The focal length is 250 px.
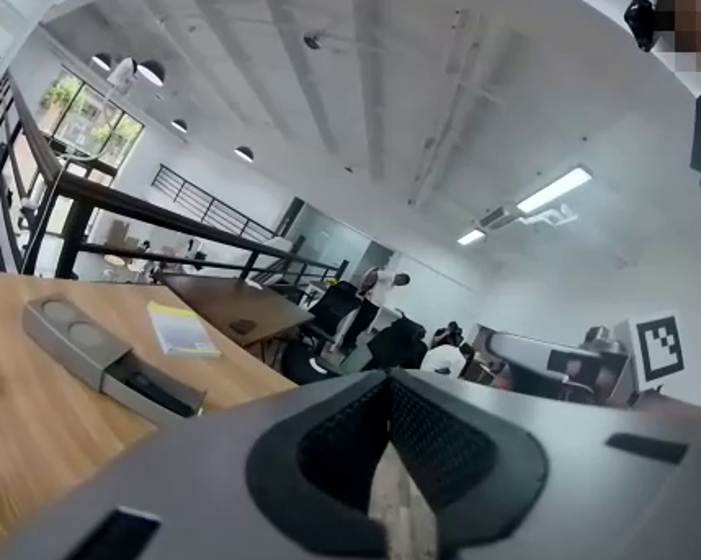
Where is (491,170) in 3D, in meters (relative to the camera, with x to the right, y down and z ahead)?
(2.087, -1.611, 3.093)

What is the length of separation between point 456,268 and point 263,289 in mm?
4835

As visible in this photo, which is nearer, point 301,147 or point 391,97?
point 391,97

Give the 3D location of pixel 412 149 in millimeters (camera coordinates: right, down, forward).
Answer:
(1049, -2262, 3811)

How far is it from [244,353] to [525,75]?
295.5 cm

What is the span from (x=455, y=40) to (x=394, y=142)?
253.8 centimetres

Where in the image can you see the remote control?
(156,391)

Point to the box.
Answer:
[74, 332]

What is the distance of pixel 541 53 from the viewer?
1162 mm

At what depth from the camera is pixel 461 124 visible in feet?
8.079

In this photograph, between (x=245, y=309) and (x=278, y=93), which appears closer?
(x=245, y=309)

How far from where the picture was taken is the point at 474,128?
253.0 centimetres

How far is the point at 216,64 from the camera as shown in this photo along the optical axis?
3558 mm

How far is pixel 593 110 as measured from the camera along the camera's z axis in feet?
4.155

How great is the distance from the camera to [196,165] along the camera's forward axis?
19.066 feet

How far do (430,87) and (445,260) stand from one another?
12.996ft

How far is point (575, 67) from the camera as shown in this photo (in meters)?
1.065

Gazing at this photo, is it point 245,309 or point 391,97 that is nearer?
point 245,309

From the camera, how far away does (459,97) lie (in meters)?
2.040
